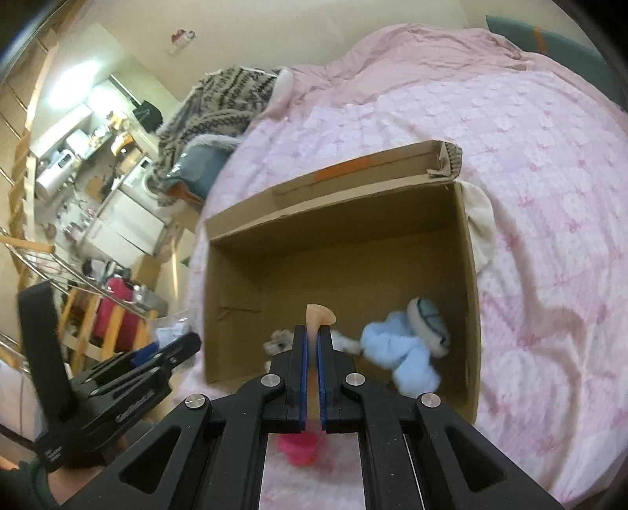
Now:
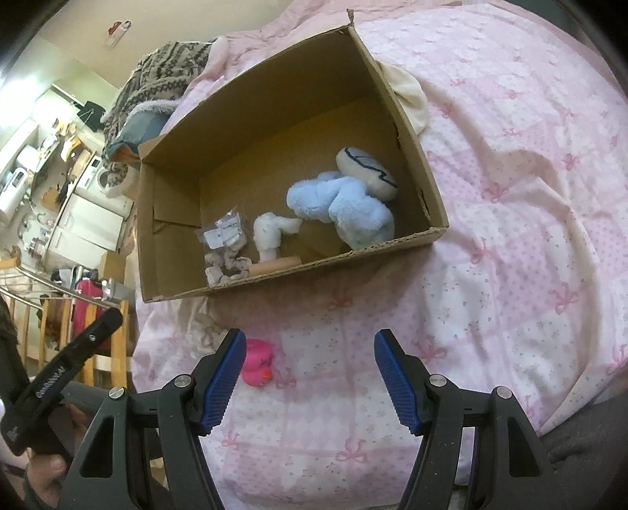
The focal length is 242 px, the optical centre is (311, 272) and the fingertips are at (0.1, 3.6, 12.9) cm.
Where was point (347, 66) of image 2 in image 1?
[438, 209]
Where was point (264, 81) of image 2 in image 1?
[356, 208]
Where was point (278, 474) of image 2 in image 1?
out of view
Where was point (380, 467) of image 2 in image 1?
out of view
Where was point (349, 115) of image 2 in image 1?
[424, 248]
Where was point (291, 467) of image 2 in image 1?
out of view
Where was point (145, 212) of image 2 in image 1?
[210, 296]
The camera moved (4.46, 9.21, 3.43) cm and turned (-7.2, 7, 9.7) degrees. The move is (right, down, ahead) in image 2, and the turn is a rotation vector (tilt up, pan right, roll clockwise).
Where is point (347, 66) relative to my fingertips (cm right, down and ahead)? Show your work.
Match in image 1: (438, 209)
Lens distortion: too large to triangulate
Estimated depth ~ 16.1 cm
Right of the camera ~ 3.3 cm
Down from the camera ~ -19.0 cm
From the fingertips = (right, down, depth) - fingertips = (3.3, -19.0, 16.1) - (0.1, 3.6, 12.9) = (3.2, -22.6, 3.2) cm
Is that point where the fingertips would close? no
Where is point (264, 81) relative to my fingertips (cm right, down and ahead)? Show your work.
Match in image 1: (356, 208)
Lens distortion: too large to triangulate
Estimated depth ~ 16.8 cm
Right of the camera ~ -4.4 cm
Down from the camera ~ -17.6 cm
From the fingertips = (right, down, depth) - fingertips = (-4.4, -17.6, 16.8) - (0.1, 3.6, 12.9) = (-4.5, -21.2, 3.9) cm
Is that point where the fingertips would close? no
